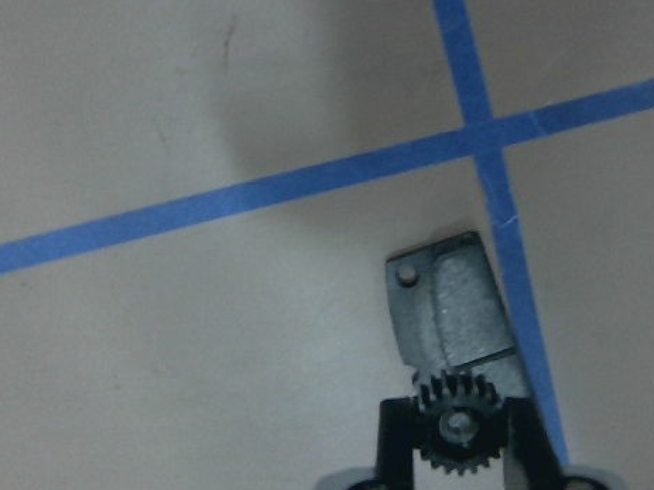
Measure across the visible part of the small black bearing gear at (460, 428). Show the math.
Real size ≈ 2.3 cm
Opposite edges: (458, 374), (462, 473)
Size in the image = √((462 − 458)² + (473 − 374)²) = 99 px
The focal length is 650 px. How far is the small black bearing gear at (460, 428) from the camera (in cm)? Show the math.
Distance from the camera = focal length × real size ÷ size in the image = 650 × 2.3 ÷ 99 = 15.1 cm
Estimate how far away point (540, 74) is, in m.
0.22
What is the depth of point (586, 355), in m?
0.25
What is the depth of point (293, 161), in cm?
21.6
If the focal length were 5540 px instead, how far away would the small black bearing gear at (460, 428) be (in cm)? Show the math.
Distance from the camera = focal length × real size ÷ size in the image = 5540 × 2.3 ÷ 99 = 128.7 cm
